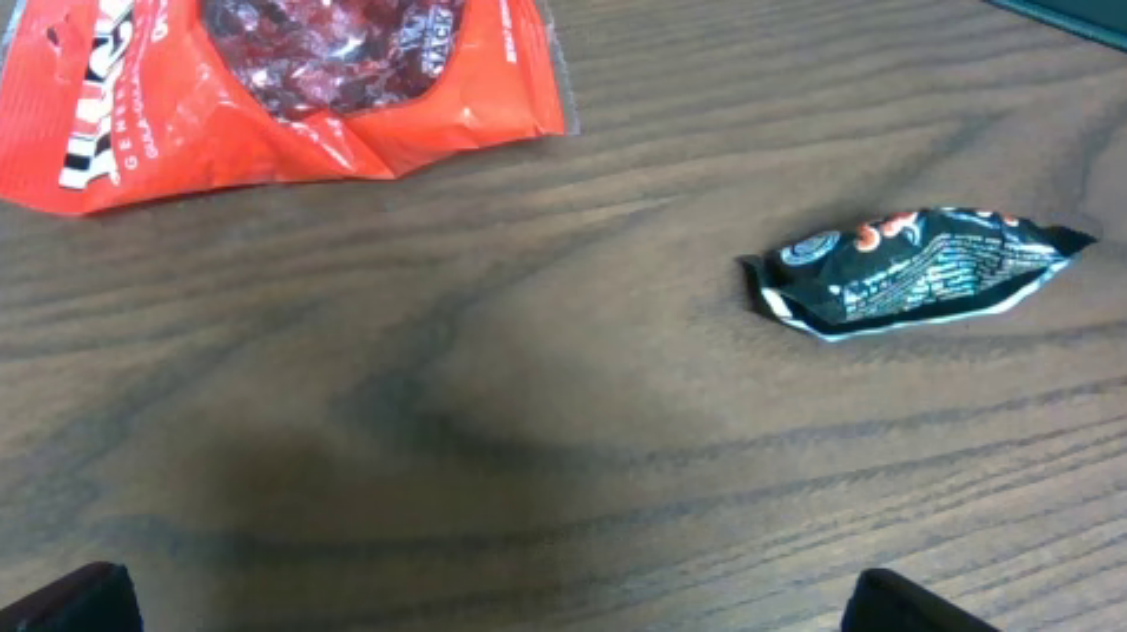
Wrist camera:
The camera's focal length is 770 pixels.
- If a marble started at the dark packet at (937, 265) and rolled straight toward the left edge of the photo, would it cross the photo's centre line?
- yes
- Tapping the dark packet at (937, 265) on its left edge sends it which way, toward the centre or away from the centre of the image?
- away from the centre
